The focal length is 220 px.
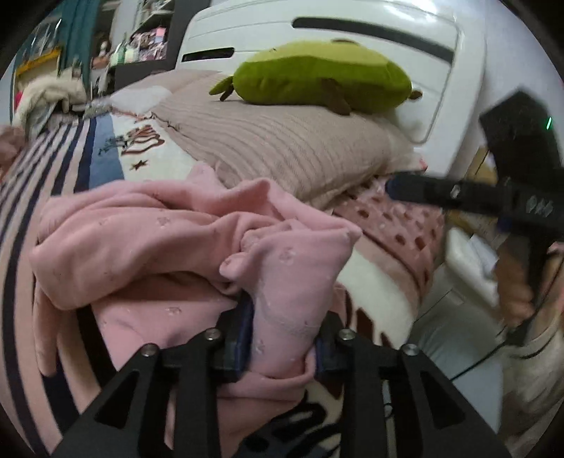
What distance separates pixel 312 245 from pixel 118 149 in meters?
0.488

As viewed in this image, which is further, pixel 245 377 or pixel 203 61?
pixel 203 61

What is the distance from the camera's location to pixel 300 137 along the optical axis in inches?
9.94

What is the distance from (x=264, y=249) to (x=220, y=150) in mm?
244

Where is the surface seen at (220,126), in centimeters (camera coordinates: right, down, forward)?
(-9.8, -17.9, 30.4)

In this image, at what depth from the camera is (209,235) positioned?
0.346 feet

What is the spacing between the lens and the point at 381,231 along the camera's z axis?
0.245 metres

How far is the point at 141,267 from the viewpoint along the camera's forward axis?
9.6 cm

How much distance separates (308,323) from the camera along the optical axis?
0.255 ft

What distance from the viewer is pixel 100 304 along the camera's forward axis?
0.089m

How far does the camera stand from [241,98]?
0.423m

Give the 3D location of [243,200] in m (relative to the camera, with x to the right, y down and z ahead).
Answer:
(-0.023, -0.023, 0.130)

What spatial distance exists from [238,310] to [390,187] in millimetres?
117

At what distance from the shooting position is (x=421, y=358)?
57 millimetres

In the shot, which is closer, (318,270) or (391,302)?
(318,270)

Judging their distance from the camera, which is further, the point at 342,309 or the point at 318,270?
the point at 342,309

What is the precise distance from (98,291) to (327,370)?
12.1cm

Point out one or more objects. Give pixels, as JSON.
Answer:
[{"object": "white headboard", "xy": [317, 21]}]
